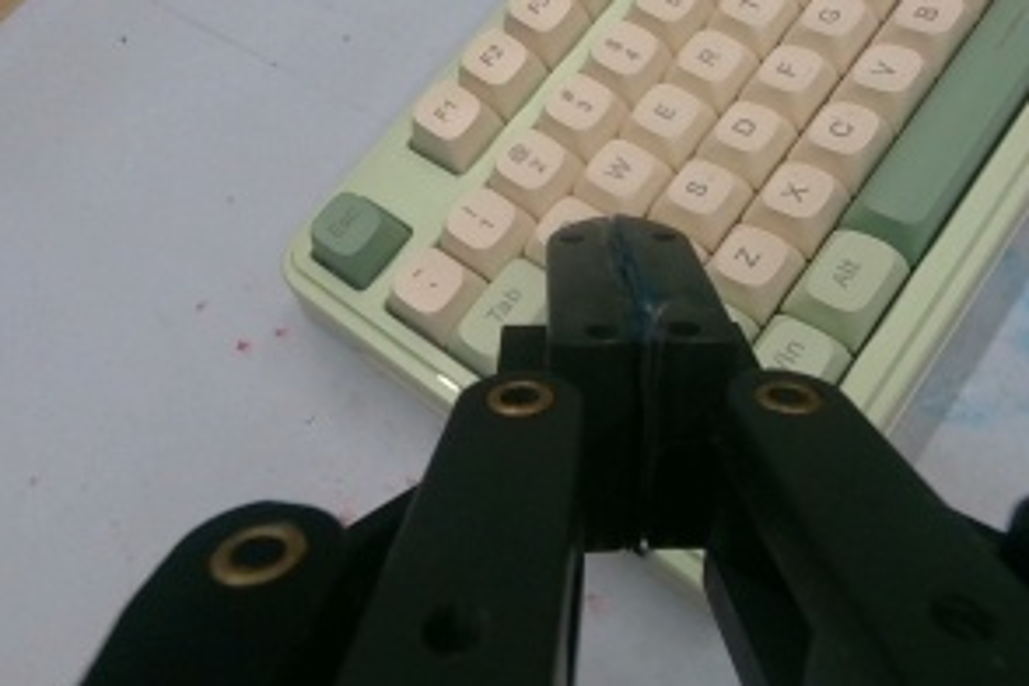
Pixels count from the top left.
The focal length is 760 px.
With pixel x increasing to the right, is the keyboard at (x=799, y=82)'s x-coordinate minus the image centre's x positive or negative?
Positive.

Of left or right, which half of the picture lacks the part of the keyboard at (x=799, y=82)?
Left.

